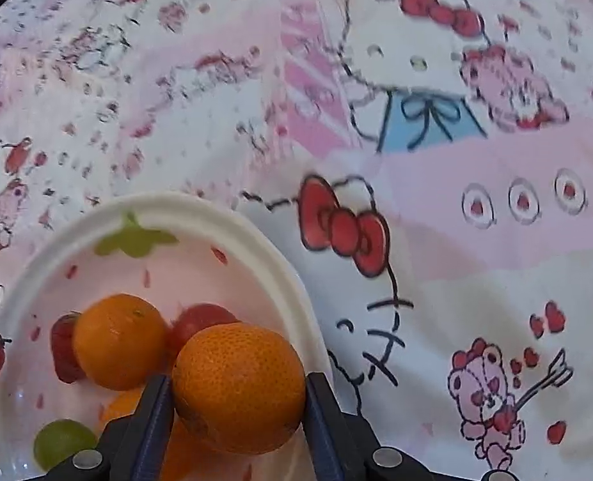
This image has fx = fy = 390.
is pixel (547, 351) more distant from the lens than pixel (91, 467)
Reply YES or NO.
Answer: YES
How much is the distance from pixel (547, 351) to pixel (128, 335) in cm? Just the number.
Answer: 16.3
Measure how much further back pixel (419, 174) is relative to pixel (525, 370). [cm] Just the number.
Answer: 3.5
